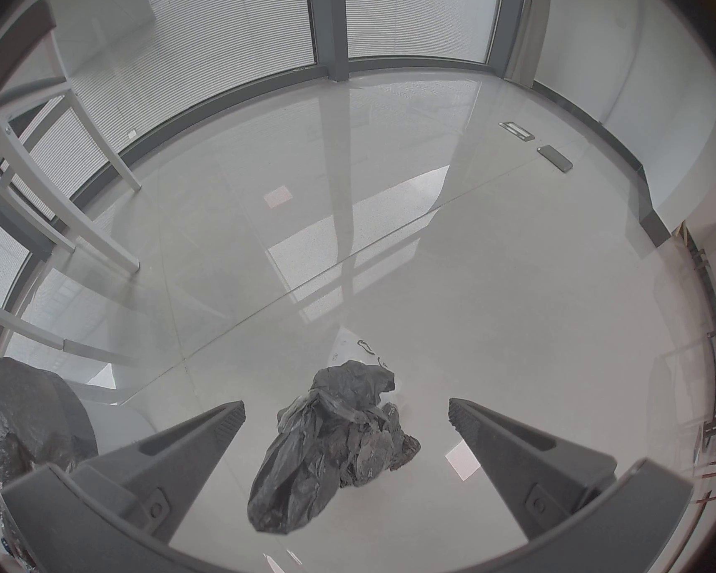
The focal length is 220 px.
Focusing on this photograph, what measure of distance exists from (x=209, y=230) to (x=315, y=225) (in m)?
0.207

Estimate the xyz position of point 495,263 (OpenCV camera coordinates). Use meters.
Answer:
(0.220, -0.038, 0.313)

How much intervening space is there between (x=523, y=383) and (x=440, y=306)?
15.8 cm

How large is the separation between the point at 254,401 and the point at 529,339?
1.248ft

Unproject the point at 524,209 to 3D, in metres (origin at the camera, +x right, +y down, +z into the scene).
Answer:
(0.348, -0.162, 0.376)

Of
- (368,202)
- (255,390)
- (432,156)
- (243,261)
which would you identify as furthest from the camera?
(432,156)

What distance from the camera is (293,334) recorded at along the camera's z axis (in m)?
0.262

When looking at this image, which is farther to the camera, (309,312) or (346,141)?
(346,141)

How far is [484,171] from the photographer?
16.71 inches

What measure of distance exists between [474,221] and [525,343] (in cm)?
21.7

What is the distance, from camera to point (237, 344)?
254 mm

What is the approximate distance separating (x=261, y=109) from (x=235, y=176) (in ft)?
1.428

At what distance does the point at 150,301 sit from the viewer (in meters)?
0.278

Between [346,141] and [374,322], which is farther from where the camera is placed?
[346,141]

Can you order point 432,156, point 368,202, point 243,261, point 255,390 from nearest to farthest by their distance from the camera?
point 255,390
point 243,261
point 368,202
point 432,156

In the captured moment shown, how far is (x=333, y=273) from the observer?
30.2 cm

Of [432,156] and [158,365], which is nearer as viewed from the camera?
[158,365]

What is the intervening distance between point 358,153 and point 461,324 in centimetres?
40.7

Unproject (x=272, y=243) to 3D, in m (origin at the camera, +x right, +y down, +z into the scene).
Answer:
(-0.137, -0.070, 0.327)

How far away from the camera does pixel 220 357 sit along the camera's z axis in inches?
9.64

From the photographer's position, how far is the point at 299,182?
1.289ft

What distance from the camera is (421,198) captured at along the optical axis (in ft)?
1.221

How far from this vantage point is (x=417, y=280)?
0.976 feet
